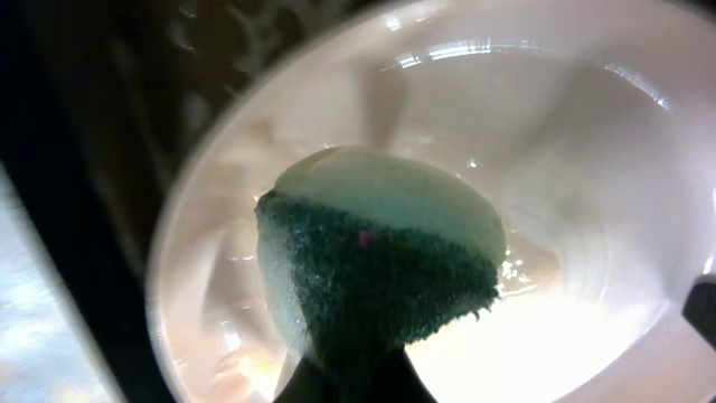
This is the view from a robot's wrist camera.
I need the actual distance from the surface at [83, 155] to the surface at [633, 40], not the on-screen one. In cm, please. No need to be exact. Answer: roughly 18 cm
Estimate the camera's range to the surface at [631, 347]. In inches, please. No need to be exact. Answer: Roughly 6 in from the viewpoint.
